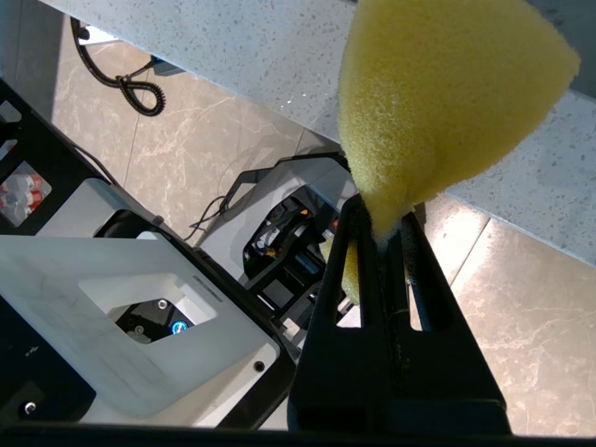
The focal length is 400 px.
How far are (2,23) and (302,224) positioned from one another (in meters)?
1.63

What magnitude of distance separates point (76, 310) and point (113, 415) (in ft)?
0.24

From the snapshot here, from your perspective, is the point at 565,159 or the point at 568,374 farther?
the point at 568,374

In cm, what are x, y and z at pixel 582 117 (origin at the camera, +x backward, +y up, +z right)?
(-25.4, 7.3, 19.5)

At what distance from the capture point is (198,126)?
1.51 metres

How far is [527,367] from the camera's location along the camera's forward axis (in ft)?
3.98

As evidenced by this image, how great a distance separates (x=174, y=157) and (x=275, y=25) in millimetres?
1335

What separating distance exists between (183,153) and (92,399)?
56.97 inches

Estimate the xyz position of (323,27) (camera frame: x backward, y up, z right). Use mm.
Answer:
(-321, 158, 21)

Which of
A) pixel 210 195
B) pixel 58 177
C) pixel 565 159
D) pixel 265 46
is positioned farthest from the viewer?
pixel 210 195

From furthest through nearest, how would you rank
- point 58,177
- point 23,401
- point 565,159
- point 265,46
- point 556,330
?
1. point 556,330
2. point 58,177
3. point 265,46
4. point 565,159
5. point 23,401

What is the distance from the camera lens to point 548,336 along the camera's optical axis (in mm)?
1166

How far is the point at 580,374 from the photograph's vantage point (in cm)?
114.8

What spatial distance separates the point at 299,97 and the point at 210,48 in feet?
0.33

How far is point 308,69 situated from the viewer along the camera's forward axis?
0.33 metres

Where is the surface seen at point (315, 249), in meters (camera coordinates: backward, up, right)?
(-1.141, -0.076, 0.052)

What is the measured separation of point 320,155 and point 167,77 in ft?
2.60

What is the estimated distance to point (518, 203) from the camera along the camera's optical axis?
281 millimetres

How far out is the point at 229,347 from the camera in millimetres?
362

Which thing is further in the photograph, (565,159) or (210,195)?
(210,195)

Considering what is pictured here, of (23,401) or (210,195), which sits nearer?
(23,401)

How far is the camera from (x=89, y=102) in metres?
1.71

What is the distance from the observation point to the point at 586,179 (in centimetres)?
25.8
